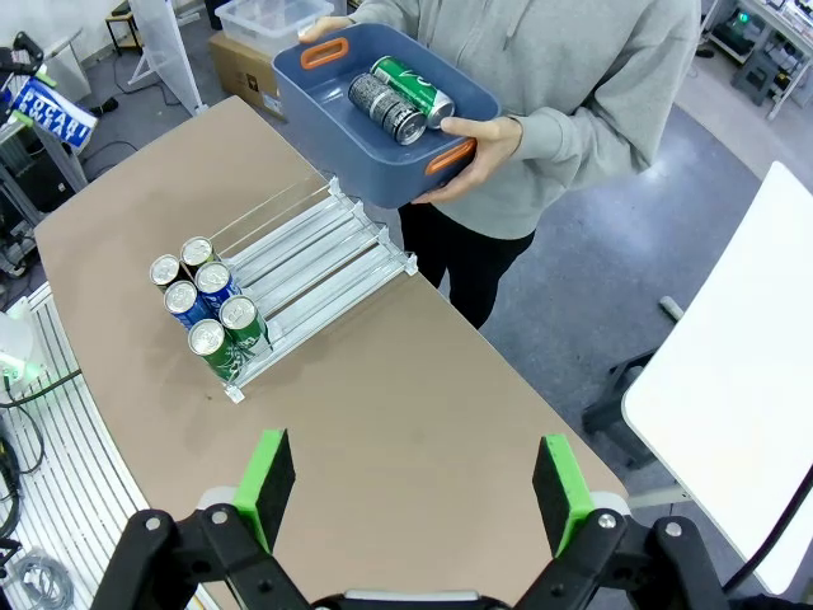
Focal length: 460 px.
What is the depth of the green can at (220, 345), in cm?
61.3
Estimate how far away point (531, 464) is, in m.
0.67
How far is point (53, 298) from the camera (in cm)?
72.9
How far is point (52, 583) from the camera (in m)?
0.60
